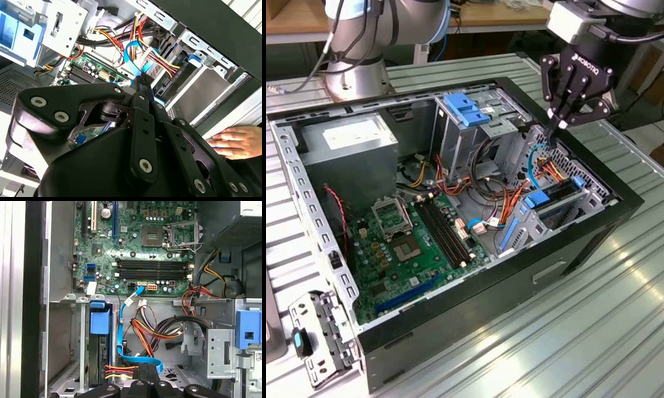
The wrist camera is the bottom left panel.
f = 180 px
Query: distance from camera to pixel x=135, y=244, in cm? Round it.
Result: 36
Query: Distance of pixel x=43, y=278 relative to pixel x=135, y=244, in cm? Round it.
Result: 21
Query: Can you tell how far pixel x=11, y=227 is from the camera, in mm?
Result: 377
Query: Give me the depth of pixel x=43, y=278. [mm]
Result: 207
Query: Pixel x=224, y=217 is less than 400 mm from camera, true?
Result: Yes.
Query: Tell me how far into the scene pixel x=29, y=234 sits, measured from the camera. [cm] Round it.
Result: 20
